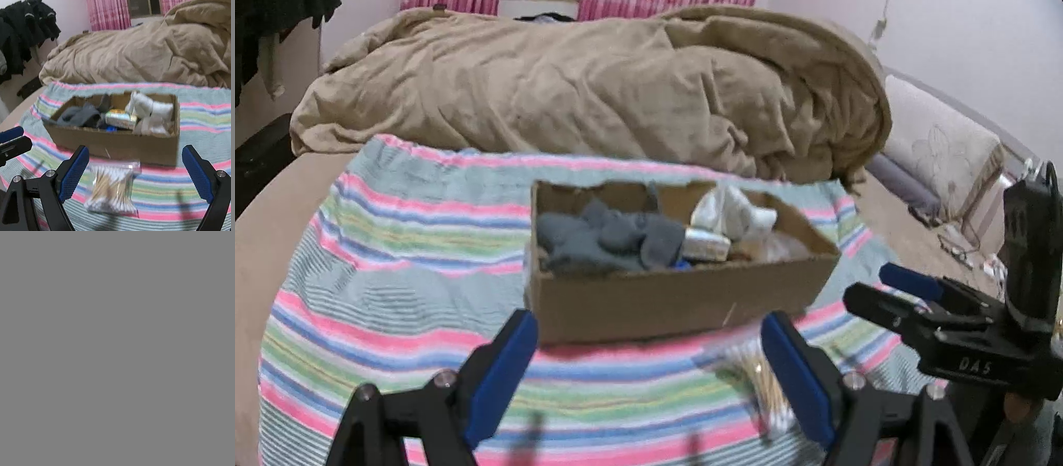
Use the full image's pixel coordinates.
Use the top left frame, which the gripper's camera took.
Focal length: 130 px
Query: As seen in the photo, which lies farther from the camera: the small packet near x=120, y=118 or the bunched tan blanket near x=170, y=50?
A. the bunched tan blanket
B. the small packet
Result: A
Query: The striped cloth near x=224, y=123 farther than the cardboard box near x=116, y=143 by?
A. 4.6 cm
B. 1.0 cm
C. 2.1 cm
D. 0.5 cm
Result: A
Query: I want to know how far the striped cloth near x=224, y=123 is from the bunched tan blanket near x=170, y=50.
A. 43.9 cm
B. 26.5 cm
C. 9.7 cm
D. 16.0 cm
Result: B
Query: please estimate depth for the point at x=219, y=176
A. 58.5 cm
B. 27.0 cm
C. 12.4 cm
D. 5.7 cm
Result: D
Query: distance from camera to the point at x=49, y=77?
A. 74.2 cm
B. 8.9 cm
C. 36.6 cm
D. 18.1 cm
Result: A
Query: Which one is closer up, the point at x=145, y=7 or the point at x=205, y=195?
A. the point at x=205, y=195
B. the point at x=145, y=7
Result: A
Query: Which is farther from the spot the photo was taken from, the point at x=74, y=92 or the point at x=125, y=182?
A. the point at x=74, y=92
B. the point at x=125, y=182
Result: A
